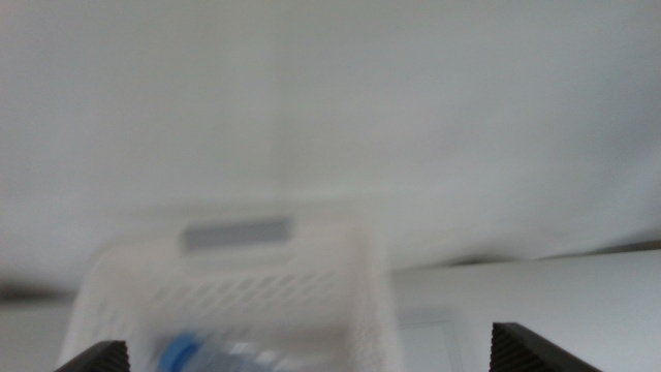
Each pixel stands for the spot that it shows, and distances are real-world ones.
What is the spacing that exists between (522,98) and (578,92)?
0.031 metres

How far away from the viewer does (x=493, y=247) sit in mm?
407

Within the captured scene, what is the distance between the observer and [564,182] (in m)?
0.331

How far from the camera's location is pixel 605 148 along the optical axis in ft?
0.984

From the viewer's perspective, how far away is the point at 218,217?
1.073 ft

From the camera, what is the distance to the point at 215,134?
257 mm

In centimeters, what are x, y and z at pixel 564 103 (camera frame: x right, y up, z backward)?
(12.7, 4.8, -26.1)

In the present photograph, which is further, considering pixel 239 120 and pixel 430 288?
pixel 430 288

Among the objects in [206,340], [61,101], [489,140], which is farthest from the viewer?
[206,340]

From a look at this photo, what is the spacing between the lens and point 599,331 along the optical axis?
1.296 feet

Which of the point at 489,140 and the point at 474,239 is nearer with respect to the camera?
the point at 489,140

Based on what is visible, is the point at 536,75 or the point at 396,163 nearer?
the point at 536,75

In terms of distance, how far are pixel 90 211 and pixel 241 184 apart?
106 millimetres

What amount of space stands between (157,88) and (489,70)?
16.3 cm

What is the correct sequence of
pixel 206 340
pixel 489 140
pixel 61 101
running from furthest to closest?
pixel 206 340, pixel 489 140, pixel 61 101

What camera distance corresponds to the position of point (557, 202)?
0.353m

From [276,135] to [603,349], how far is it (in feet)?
1.070

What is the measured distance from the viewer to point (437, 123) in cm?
26.3

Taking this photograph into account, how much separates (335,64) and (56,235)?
245 mm

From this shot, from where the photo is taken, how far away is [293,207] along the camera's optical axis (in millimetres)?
326

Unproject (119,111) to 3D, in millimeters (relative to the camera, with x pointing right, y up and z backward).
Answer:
(-109, 40, -237)

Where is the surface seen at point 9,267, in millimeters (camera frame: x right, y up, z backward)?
(-256, -60, -368)

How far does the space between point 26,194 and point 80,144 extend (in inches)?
2.79
